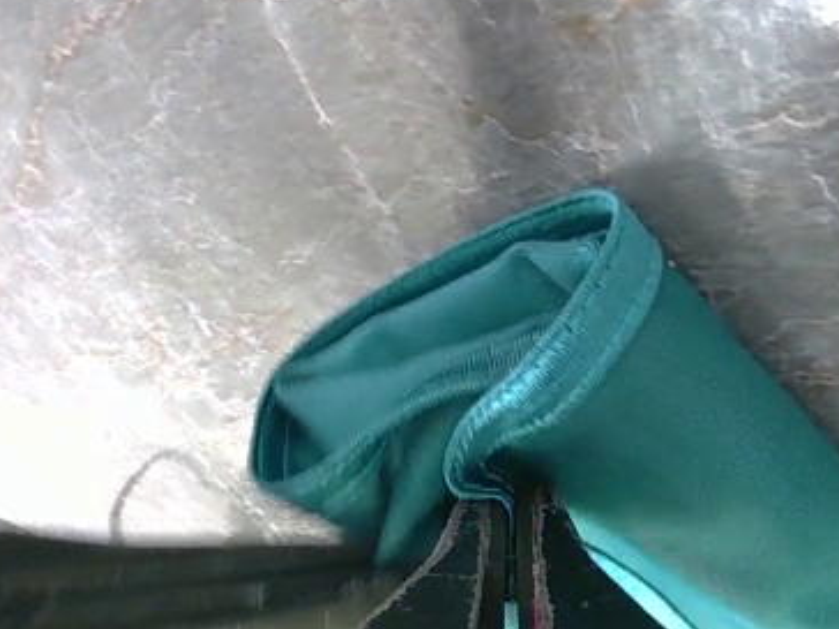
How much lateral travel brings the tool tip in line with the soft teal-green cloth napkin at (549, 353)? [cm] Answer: Right: 0.5 centimetres.
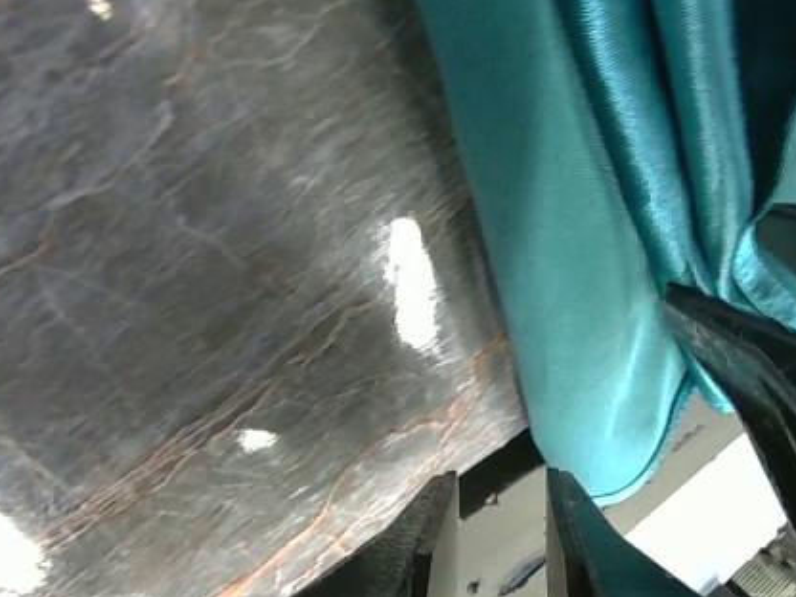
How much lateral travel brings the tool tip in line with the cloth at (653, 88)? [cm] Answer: Right: 2.4 centimetres.
